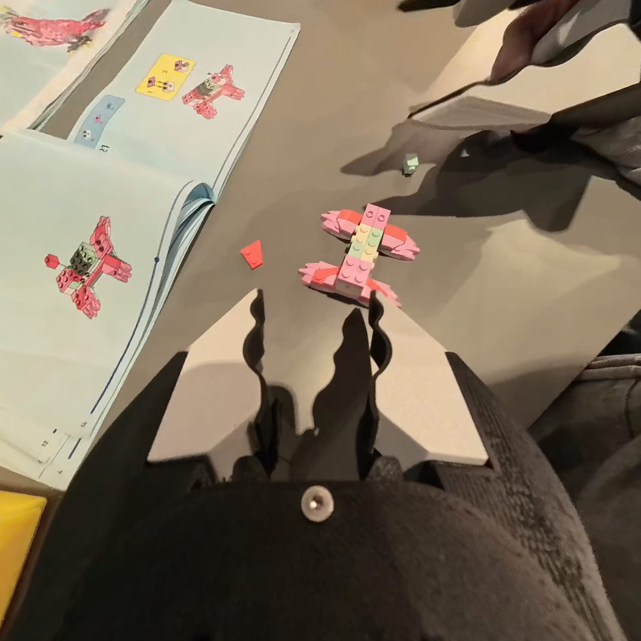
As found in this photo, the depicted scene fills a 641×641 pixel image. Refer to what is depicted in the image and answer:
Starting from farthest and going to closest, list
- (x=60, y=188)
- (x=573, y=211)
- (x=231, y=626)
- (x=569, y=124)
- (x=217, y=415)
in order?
(x=573, y=211) → (x=60, y=188) → (x=569, y=124) → (x=217, y=415) → (x=231, y=626)

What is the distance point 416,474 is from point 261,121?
0.259 m

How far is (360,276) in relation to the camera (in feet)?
0.496

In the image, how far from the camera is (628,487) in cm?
11.5

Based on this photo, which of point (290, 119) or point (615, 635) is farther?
point (290, 119)

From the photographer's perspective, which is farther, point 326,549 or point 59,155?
point 59,155

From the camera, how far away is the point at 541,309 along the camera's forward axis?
181 millimetres

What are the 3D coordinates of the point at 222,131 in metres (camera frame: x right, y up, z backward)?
(-0.077, 0.148, -0.211)

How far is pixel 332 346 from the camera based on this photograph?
6.74 inches

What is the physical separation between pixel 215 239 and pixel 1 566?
0.629ft

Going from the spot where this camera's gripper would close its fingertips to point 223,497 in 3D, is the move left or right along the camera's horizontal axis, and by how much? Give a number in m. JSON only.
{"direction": "left", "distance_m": 0.018}

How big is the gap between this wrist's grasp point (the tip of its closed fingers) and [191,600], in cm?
12.7

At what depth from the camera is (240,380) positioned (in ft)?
0.266

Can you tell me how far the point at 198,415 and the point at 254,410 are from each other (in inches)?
0.57

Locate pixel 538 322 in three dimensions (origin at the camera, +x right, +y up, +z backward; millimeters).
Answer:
(145, -1, -178)

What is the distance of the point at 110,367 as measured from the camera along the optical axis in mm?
163

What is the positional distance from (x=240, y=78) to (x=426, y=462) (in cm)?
30.4

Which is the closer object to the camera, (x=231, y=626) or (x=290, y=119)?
(x=231, y=626)

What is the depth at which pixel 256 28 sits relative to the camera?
24.4 cm

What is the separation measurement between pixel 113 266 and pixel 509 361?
25.6 centimetres

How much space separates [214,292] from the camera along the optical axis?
179 millimetres

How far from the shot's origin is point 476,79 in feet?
0.768

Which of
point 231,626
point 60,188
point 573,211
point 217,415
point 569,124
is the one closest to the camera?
point 231,626

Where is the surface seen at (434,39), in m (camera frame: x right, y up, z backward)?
(0.105, 0.257, -0.246)

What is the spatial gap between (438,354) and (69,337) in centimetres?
20.9

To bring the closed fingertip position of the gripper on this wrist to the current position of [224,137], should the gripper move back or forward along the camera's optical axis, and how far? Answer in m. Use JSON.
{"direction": "forward", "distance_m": 0.057}

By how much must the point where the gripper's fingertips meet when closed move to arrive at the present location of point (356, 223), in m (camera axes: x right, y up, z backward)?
(0.024, 0.050, -0.027)
